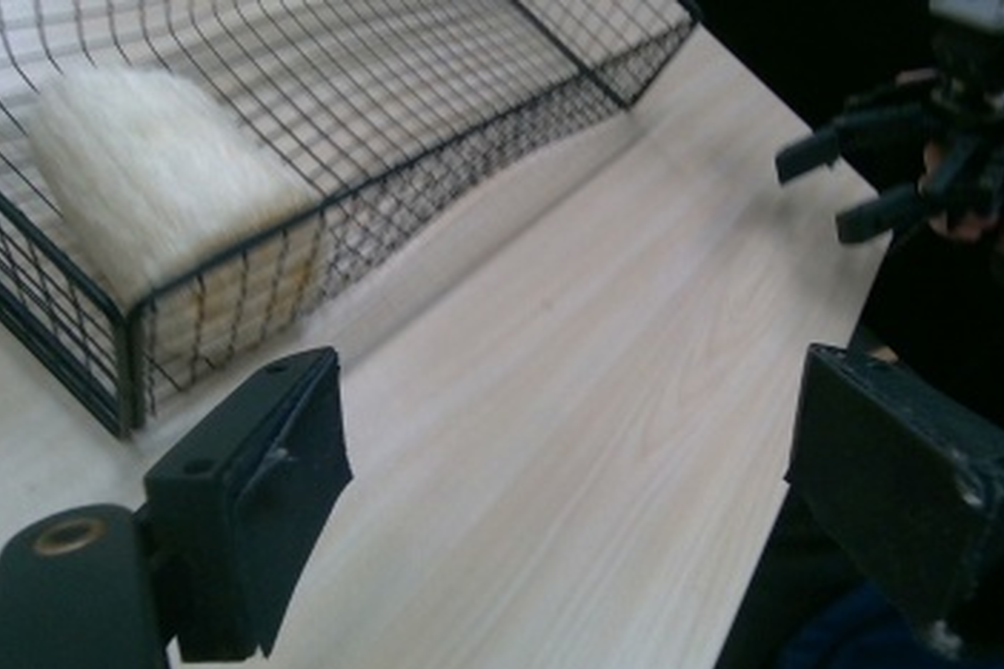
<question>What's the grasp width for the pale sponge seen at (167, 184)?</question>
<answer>0.056 m</answer>
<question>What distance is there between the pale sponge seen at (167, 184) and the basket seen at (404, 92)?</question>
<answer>0.186 m</answer>
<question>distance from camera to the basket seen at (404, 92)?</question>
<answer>0.329 m</answer>
